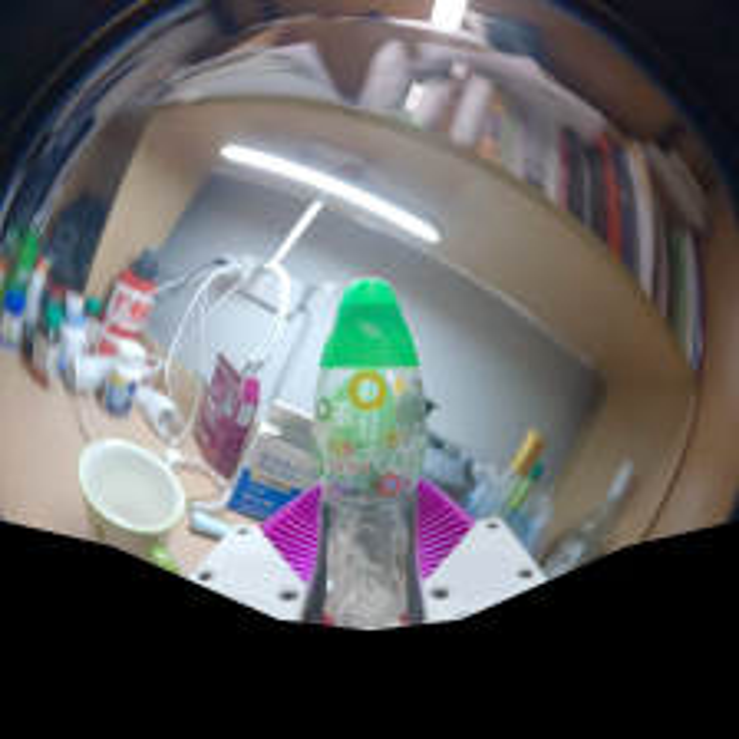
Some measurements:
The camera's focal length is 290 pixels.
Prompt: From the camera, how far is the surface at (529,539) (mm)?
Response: 321

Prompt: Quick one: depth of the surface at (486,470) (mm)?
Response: 364

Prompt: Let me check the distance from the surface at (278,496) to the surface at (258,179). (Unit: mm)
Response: 535

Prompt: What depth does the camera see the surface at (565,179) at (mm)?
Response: 227

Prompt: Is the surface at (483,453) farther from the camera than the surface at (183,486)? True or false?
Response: True

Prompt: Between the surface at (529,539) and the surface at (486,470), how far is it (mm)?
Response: 140

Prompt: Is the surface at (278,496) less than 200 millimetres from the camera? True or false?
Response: False

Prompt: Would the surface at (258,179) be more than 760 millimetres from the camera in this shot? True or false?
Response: False

